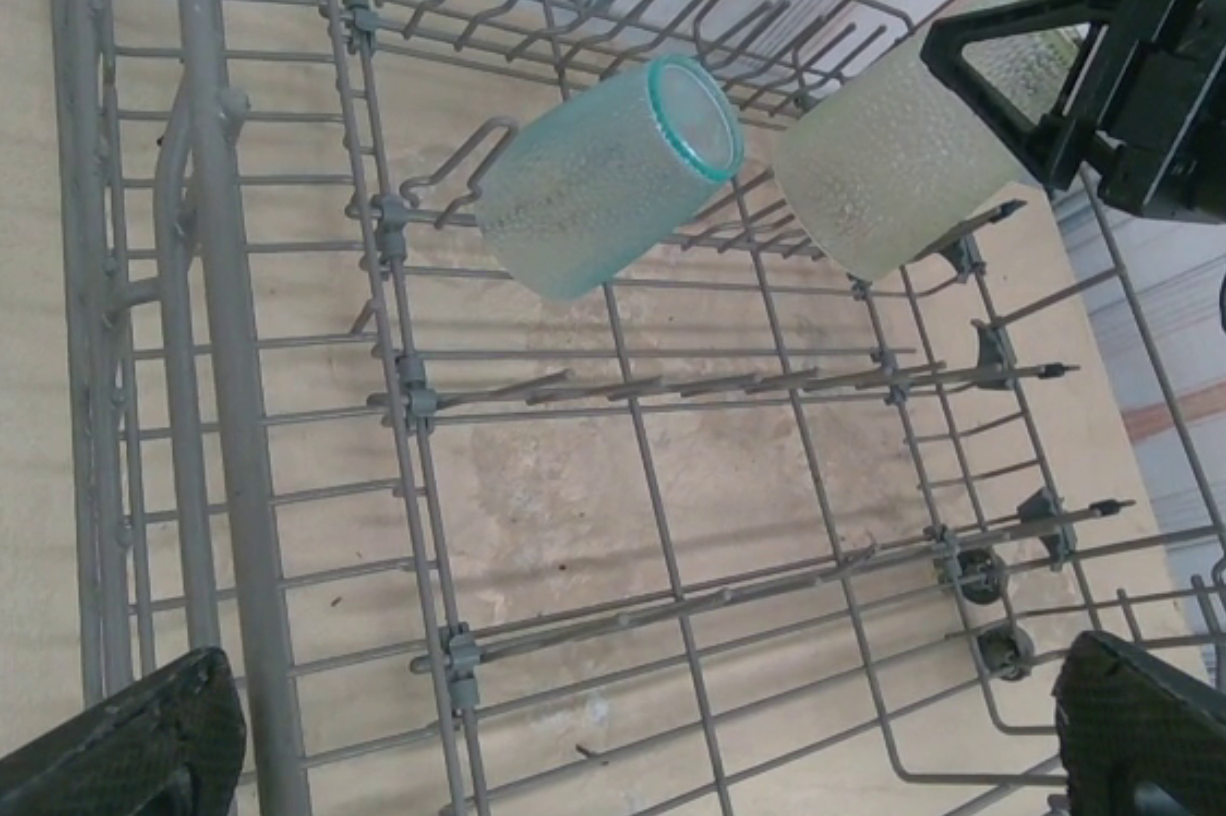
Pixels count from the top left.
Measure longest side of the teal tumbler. 119 mm
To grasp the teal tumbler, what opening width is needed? 67 mm
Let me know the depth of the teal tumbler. 331 mm
